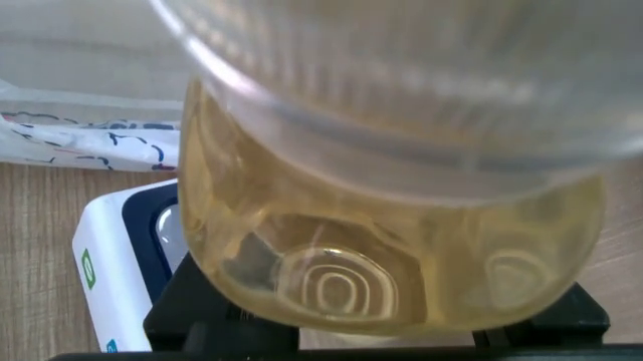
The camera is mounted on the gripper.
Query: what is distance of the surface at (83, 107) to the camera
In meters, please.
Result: It's about 0.225 meters away.
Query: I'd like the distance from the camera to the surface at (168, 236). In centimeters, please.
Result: I'd say 15.5 centimeters.
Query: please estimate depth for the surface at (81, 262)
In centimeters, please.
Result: I'd estimate 16.2 centimeters.
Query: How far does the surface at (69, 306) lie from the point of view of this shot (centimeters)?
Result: Somewhere near 16.5 centimeters.
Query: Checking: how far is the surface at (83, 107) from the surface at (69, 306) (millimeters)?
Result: Somewhere around 134 millimeters.
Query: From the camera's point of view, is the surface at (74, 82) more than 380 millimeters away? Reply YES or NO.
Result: NO
